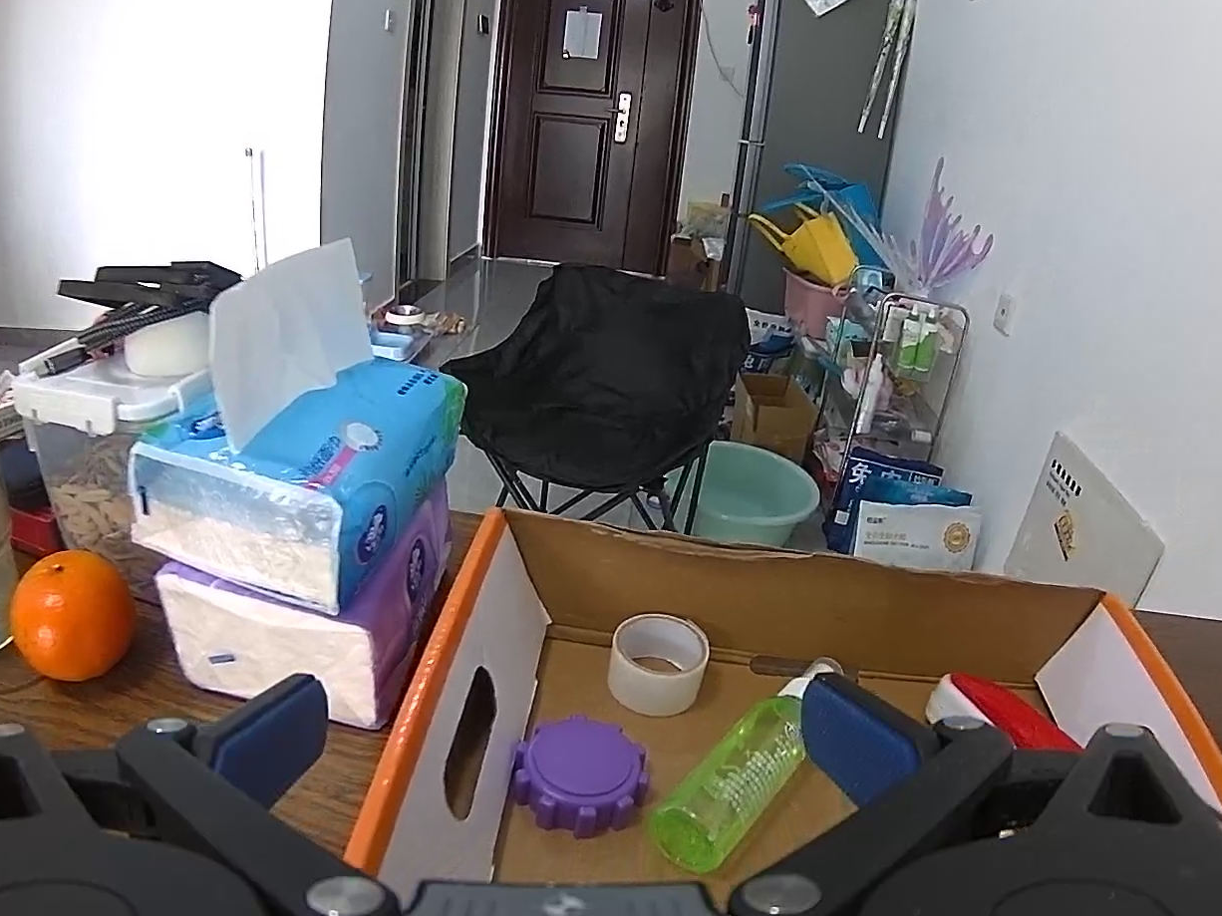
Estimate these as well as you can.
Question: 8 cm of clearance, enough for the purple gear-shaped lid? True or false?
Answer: True

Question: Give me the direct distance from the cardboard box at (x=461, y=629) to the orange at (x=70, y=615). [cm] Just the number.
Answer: 18.3

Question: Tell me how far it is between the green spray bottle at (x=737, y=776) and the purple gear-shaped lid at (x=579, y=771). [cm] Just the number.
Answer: 6.0

